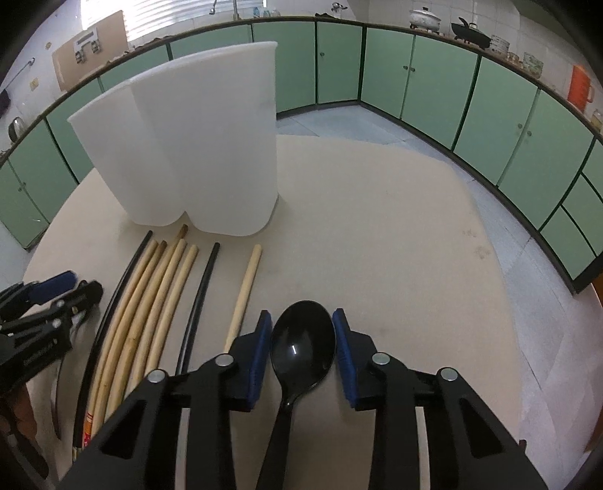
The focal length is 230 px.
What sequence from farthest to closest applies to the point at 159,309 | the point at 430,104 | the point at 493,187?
the point at 430,104 → the point at 493,187 → the point at 159,309

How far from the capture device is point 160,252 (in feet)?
0.503

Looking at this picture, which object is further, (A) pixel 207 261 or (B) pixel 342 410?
(A) pixel 207 261

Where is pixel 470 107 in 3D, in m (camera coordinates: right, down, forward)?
(0.926, -0.821, 0.810)

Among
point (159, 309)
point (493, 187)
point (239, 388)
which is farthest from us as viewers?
point (493, 187)

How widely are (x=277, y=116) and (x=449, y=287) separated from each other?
1629 millimetres

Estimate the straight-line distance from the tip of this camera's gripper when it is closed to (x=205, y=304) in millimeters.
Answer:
61

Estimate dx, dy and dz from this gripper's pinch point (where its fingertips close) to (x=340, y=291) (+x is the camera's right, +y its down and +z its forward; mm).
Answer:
(22, -16, 6)

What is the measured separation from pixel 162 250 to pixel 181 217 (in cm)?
3.4

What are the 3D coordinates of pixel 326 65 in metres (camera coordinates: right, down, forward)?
(0.180, -1.357, 1.214)

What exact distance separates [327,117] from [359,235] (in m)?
1.583

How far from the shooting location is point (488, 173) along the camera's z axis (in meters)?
0.926

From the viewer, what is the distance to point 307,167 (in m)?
0.208

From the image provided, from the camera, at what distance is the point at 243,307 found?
129 mm

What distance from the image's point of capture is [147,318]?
125 millimetres

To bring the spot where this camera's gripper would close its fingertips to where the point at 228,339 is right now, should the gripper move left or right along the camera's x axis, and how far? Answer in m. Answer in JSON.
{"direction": "left", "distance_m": 0.041}

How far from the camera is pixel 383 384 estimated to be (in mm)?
65

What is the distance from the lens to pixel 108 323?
0.394 ft

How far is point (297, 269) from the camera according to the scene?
0.144 m

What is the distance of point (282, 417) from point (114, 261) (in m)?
0.178

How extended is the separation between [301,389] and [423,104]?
64.33 inches

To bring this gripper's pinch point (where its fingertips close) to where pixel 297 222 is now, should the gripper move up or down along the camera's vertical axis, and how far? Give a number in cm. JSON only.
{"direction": "up", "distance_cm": 6.2}

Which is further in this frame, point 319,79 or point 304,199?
point 319,79

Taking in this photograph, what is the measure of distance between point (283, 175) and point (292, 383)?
169mm

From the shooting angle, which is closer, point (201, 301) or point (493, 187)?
point (201, 301)

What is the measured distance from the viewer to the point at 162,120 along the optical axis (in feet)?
0.252

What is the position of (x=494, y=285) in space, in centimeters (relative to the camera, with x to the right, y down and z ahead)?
(14.7, 2.2, 13.0)
